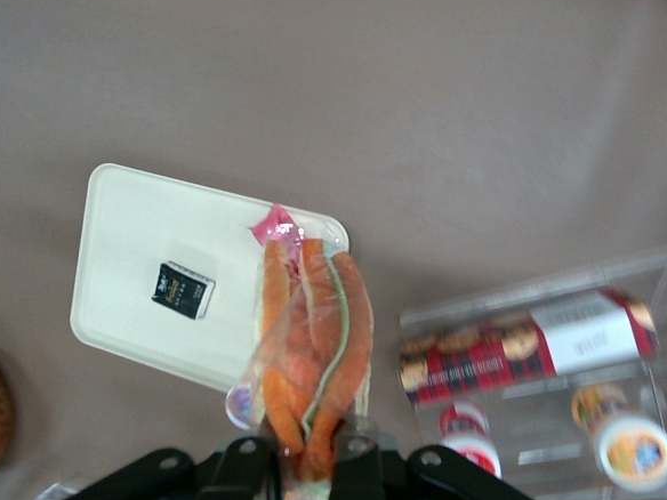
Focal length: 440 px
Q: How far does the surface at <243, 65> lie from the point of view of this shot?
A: 56.6 cm
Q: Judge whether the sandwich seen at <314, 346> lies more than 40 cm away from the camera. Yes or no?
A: no
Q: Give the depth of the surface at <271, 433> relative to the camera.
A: 12.0 cm
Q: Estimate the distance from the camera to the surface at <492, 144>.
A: 50.6 cm
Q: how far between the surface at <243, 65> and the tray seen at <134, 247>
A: 29.2 cm
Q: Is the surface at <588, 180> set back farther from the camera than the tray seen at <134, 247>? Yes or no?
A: no
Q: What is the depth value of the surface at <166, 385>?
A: 63.6 cm
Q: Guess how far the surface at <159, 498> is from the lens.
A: 9.7 cm
